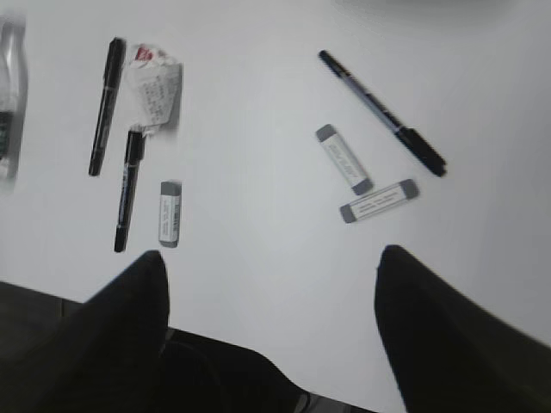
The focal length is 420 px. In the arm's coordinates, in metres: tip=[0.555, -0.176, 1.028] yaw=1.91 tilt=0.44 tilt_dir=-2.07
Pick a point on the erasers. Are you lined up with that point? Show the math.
Erasers: pixel (345, 158)
Where the gripper would land: (355, 192)
Offset right in the picture ≈ -0.008 m
Offset up in the picture ≈ 0.028 m
Picture right, in the arm's axes = (cos(yaw), sin(yaw)) = (cos(1.91), sin(1.91)) = (-0.333, 0.943)
Picture up, in the arm's axes = (-sin(yaw), cos(yaw)) = (-0.943, -0.333)
Move = offset right × picture right + offset up × picture up = -0.008 × (-0.333, 0.943) + 0.028 × (-0.943, -0.333) = (-0.024, -0.017) m
Goal = tip + move = (0.555, -0.176) + (-0.024, -0.017) = (0.531, -0.193) m
Length of the move = √((-0.024)² + (-0.017)²) = 0.029 m
Lined up (within 0.02 m)? 0.029 ≥ 0.02, so no
